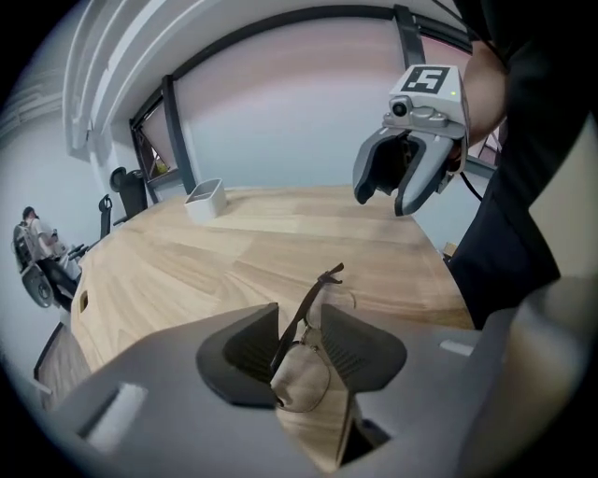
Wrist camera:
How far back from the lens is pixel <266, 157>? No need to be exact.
89 cm.
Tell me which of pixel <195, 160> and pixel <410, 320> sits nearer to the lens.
Pixel <410, 320>.
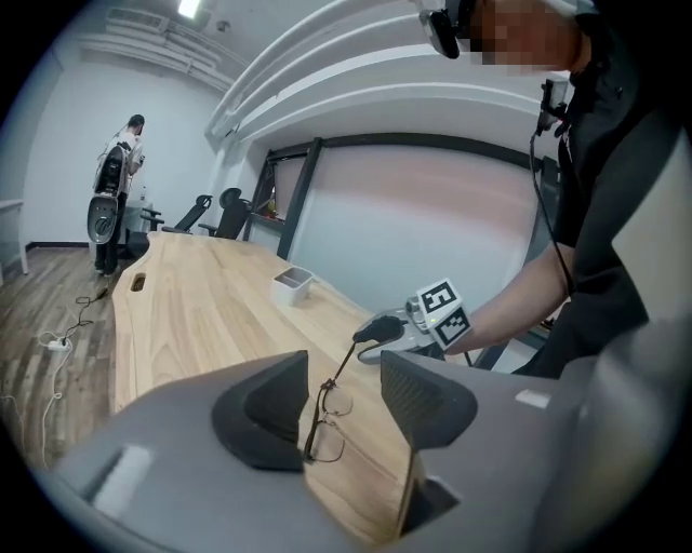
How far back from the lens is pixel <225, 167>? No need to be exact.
191 cm.
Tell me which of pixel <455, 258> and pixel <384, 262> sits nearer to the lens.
Pixel <455, 258>.
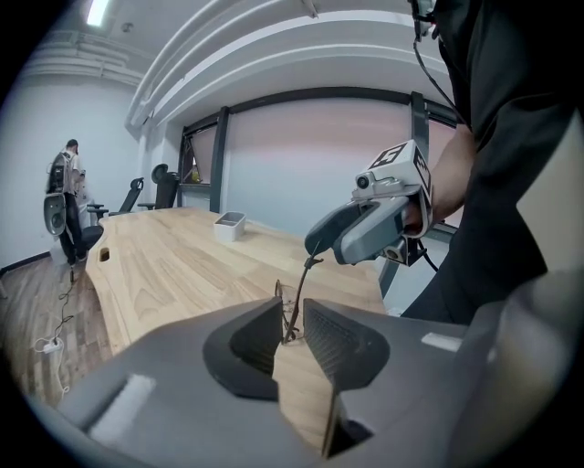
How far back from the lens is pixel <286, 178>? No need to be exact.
108 cm.
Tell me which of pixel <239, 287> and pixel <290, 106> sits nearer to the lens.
Pixel <239, 287>.
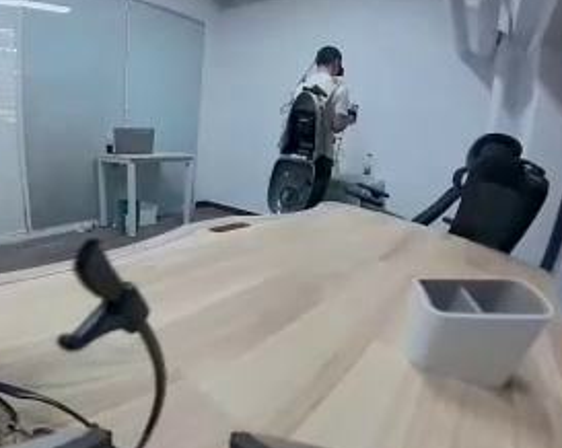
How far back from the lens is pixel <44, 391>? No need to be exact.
15 cm.
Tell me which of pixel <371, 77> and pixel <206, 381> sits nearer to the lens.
Pixel <206, 381>.
